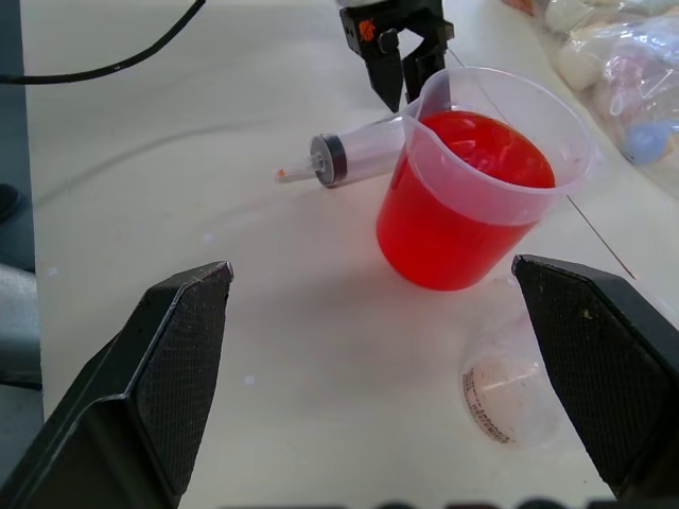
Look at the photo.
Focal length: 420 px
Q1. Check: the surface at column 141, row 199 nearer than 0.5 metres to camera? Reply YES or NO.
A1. YES

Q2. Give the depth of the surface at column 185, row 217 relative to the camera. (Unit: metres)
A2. 0.271

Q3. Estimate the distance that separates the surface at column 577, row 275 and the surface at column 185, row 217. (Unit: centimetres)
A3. 24.0

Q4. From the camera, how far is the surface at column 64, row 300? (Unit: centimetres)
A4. 23.2

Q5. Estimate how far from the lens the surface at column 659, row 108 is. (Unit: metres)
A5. 0.379

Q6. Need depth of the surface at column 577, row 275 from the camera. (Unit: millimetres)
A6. 79

